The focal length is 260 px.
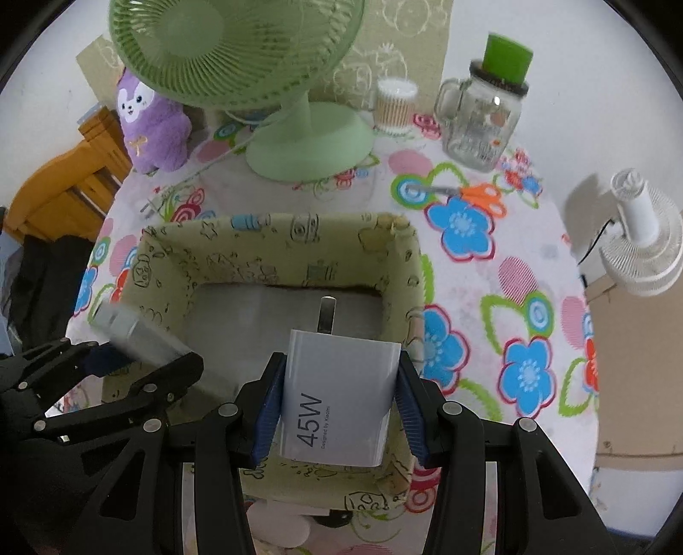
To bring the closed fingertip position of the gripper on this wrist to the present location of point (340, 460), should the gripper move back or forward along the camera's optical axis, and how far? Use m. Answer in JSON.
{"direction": "back", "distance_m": 0.038}

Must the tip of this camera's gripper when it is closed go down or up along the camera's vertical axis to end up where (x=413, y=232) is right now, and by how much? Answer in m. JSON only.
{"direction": "up", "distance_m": 0.070}

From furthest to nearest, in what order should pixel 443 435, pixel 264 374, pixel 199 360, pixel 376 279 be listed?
pixel 376 279 → pixel 199 360 → pixel 264 374 → pixel 443 435

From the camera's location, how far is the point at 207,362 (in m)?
0.206

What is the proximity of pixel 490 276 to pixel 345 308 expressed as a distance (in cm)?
14.9

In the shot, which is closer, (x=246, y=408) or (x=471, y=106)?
(x=246, y=408)

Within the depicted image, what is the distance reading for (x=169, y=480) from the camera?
49mm

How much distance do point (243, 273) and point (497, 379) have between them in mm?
237

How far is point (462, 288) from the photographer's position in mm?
229

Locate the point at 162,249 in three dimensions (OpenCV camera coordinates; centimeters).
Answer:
(-13.7, -3.3, 16.9)

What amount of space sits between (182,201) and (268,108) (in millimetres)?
202

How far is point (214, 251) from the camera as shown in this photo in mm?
170

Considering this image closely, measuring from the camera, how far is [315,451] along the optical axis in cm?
9.2

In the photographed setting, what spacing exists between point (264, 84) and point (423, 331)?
0.204 meters

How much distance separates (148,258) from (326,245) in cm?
13.4

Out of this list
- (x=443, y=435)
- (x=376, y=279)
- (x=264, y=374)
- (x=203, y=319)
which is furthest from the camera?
(x=203, y=319)

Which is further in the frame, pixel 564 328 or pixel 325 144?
pixel 325 144

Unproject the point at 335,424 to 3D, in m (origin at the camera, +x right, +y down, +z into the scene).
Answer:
(-0.002, 0.052, 0.094)

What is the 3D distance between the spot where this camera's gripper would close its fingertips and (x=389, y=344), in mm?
38

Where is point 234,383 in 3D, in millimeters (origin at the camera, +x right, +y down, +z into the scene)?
(-88, 77, 200)

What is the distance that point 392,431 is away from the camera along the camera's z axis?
0.117 m

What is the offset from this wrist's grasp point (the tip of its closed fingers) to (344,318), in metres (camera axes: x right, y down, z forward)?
(0.003, -0.015, 0.087)

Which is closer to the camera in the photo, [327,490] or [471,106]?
[327,490]

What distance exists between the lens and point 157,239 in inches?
6.37

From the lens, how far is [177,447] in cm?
5.8

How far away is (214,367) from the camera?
0.204 meters

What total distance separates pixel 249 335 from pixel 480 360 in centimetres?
20.4
